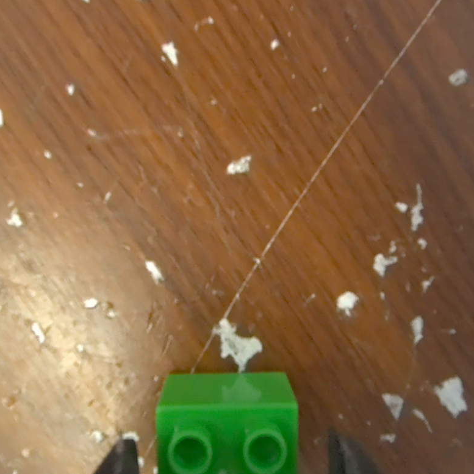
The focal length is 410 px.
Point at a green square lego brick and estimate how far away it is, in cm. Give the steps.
Pixel: (225, 418)
Edge pixels: (158, 462), (297, 461)
Span in the image = √((297 − 158)² + (462 − 461)²) = 139 px
Real span ≈ 3.0 cm
Depth = focal length × real span ÷ span in the image = 410 × 3.0 ÷ 139 = 8.8 cm
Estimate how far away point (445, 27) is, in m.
0.107
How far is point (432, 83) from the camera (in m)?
0.108
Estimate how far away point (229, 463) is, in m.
0.090
